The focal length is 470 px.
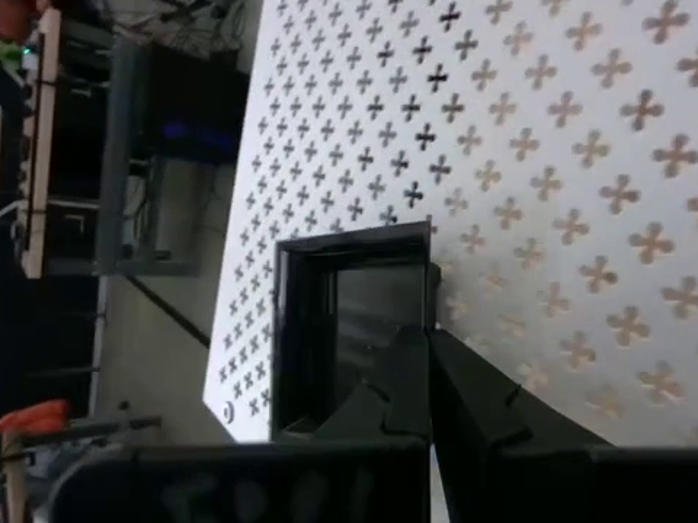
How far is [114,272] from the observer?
2482 mm

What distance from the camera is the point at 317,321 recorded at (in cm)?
13.3

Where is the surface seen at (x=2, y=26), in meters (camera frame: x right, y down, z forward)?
(-1.597, -1.086, 2.317)

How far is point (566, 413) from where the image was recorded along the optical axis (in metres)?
0.091

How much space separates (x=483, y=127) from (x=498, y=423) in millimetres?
76

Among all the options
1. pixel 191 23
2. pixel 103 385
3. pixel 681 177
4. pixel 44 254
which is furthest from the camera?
pixel 103 385

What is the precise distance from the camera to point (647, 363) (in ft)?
0.263

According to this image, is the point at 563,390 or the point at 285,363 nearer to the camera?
the point at 563,390

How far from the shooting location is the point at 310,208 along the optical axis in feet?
0.562

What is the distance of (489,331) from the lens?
108 millimetres

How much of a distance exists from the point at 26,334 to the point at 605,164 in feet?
13.937

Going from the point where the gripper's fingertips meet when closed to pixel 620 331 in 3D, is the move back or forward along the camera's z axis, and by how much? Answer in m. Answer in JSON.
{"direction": "back", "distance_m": 0.024}

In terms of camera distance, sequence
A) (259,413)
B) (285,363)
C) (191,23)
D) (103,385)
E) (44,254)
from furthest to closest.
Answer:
1. (103,385)
2. (191,23)
3. (44,254)
4. (259,413)
5. (285,363)

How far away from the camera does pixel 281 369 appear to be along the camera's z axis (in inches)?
5.09

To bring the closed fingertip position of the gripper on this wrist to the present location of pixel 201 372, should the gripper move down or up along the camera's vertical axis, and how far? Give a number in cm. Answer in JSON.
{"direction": "down", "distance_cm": 58.0}

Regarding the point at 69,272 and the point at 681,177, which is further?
the point at 69,272

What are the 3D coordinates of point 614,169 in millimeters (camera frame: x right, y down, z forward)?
(52, -18, 87)

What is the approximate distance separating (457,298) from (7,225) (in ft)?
9.856

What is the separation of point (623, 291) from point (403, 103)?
0.267ft

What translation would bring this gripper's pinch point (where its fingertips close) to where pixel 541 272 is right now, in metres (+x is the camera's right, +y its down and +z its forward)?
(0.022, -0.018, -0.010)

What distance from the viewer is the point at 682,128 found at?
0.256ft

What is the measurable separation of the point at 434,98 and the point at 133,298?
3.881 metres

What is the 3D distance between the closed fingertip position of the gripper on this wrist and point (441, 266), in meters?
0.024

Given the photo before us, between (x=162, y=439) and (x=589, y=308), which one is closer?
(x=589, y=308)

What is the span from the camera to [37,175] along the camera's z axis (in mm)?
2182

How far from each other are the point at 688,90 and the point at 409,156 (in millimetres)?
70

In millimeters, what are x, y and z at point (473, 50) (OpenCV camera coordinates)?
(32, -54, 117)
